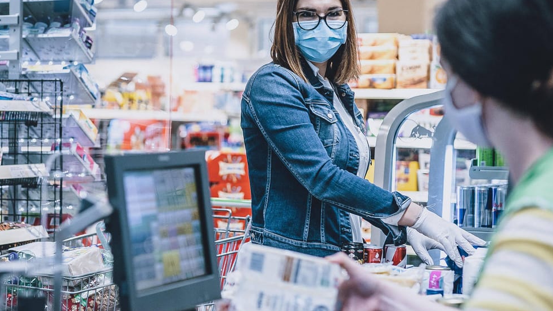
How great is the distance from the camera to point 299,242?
2.34 m

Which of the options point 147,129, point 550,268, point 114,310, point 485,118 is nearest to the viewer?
point 550,268

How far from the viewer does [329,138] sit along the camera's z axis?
2.38 meters

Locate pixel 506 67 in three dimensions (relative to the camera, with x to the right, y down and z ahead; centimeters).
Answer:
(31, -12, 97)

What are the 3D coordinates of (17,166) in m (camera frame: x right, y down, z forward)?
(-1.25, 0.05, 3.42)

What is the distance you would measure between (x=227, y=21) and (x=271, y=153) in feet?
40.0

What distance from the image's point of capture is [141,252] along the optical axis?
49.1 inches

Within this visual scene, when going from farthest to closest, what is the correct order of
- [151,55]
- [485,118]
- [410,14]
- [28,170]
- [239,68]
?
[239,68] → [410,14] → [151,55] → [28,170] → [485,118]

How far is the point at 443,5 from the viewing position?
110 centimetres

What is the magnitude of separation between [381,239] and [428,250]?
0.62 m

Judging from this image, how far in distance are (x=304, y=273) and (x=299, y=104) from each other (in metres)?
1.09

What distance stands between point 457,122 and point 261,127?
118cm

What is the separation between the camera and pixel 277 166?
234 cm

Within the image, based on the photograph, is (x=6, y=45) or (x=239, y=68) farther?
(x=239, y=68)

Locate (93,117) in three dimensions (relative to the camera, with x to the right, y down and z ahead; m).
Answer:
(-2.12, -0.44, 8.24)

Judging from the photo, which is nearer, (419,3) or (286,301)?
(286,301)

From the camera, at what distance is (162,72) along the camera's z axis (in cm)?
1292

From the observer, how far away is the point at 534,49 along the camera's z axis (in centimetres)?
97

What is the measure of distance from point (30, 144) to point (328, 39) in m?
2.11

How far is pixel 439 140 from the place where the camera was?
2750mm

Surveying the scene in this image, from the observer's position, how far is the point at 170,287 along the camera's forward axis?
1.29 meters

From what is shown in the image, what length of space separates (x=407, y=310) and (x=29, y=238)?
265 centimetres

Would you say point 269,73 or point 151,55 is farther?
point 151,55
